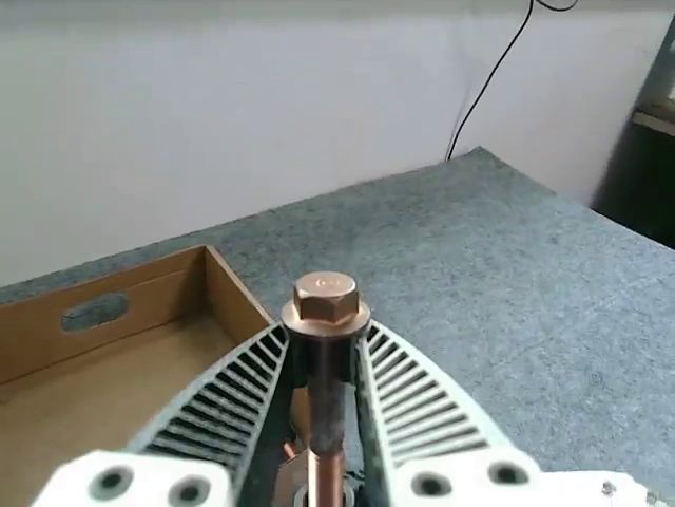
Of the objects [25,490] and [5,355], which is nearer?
[25,490]

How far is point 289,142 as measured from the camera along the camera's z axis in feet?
1.71

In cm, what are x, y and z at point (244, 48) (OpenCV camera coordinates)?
(-8.4, -18.5, 43.2)

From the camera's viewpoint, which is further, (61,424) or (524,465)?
(61,424)

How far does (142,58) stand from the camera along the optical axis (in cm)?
38.4

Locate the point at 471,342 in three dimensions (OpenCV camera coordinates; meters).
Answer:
(0.117, 0.078, 0.415)

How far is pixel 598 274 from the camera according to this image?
51.4cm

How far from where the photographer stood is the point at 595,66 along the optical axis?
2.814 ft

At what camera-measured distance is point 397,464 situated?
0.08 m

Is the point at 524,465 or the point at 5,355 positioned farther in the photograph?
the point at 5,355

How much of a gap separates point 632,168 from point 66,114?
1.34m

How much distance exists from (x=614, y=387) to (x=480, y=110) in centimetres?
45.5

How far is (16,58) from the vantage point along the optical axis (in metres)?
0.33

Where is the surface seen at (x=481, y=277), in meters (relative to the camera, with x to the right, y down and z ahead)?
(0.150, 0.025, 0.495)

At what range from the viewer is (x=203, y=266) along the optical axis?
0.38m

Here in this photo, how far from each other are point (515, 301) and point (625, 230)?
0.24 metres

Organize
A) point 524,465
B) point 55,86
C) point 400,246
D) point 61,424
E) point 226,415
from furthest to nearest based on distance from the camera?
point 400,246 > point 55,86 > point 61,424 > point 226,415 > point 524,465

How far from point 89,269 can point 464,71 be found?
0.52 m

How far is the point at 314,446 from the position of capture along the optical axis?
121 millimetres

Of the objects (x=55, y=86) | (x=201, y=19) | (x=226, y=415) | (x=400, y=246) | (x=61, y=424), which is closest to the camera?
(x=226, y=415)

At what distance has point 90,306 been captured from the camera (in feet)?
1.31

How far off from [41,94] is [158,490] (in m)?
0.38

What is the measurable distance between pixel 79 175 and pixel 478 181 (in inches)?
19.70
